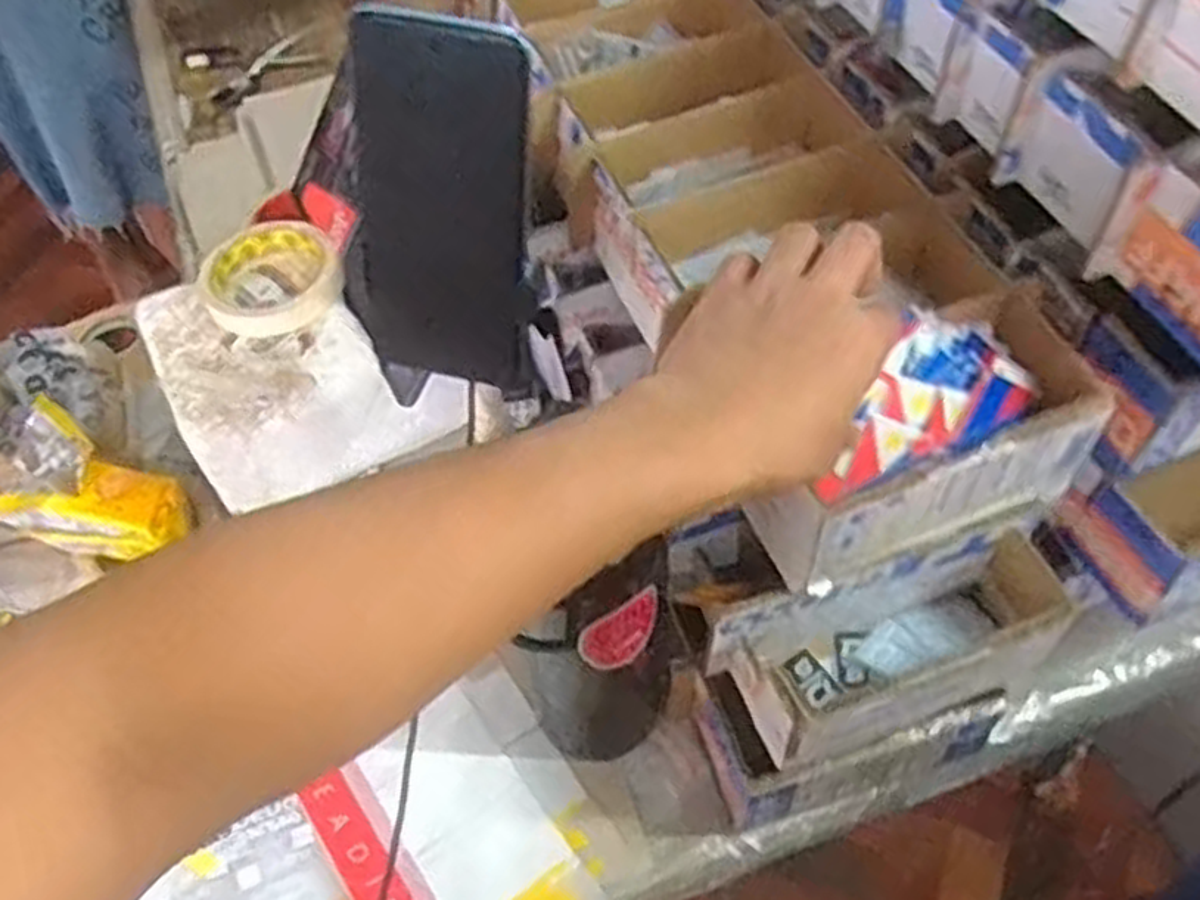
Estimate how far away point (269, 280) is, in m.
0.694
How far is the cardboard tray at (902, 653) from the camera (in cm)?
52.5
